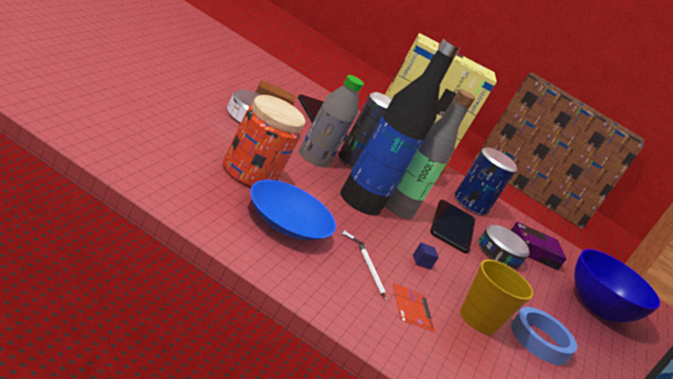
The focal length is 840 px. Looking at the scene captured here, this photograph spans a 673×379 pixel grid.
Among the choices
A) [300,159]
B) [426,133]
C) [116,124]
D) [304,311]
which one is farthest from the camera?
[300,159]

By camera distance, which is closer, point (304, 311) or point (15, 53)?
point (304, 311)

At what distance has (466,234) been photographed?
4.799ft

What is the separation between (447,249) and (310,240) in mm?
316

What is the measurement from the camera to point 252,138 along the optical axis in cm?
121.9

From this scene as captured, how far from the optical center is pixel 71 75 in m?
1.29

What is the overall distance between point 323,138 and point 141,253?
2.945 ft

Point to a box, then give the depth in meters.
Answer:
(541, 246), 1.522 meters

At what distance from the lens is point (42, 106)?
1.17 m

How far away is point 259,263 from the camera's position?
3.586 ft

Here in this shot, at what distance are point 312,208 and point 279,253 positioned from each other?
138 millimetres

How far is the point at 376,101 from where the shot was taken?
4.714ft

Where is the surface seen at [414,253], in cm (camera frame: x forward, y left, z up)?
(131.3, -12.2, -10.0)

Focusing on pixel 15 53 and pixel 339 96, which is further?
pixel 339 96

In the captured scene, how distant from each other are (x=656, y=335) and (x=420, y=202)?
493 millimetres

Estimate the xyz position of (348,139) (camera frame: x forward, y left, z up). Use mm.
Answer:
(1479, -21, 87)

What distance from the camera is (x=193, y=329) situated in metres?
1.98

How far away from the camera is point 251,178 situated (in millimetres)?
1242

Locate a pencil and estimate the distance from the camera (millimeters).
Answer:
(373, 271), 1205 millimeters

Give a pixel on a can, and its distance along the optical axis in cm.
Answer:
(485, 181), 155.1 cm

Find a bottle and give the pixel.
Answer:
(332, 124)
